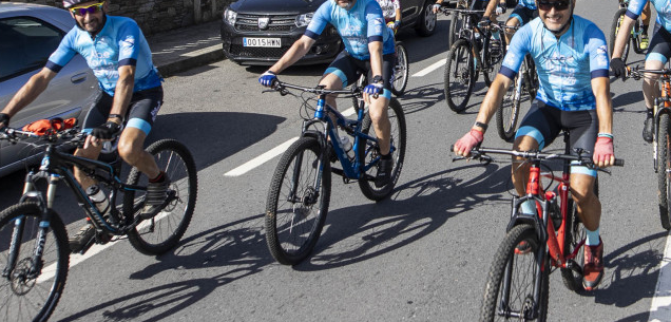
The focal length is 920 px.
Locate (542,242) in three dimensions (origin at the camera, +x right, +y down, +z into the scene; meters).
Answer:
(0.96, 0.38, 4.23)

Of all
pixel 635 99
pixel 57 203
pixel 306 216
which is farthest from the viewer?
pixel 635 99

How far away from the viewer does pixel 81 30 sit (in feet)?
19.1

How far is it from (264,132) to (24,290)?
183 inches

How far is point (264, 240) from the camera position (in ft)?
20.6

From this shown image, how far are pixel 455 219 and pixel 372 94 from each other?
4.25 ft

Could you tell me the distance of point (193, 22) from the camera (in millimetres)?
16651

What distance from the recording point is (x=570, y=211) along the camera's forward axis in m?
4.71

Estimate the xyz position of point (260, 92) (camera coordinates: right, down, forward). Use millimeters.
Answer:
(-915, -835, 11280)

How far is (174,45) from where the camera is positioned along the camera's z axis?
14.2 meters

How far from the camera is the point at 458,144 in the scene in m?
4.17

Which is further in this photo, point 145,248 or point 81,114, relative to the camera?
point 81,114

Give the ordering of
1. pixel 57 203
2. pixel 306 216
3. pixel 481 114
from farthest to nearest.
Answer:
pixel 57 203, pixel 306 216, pixel 481 114

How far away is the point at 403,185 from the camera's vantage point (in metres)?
7.43

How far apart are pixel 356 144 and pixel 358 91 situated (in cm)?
49

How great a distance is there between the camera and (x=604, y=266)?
5340 millimetres

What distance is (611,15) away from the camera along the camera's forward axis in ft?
58.6

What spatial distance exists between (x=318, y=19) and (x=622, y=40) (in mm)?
2249

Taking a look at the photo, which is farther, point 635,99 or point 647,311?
point 635,99

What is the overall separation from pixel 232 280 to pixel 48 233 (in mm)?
1178

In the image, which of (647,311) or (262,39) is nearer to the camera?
(647,311)

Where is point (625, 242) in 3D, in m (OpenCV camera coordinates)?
(1.92, 0.54, 6.00)

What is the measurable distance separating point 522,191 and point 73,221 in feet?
11.6
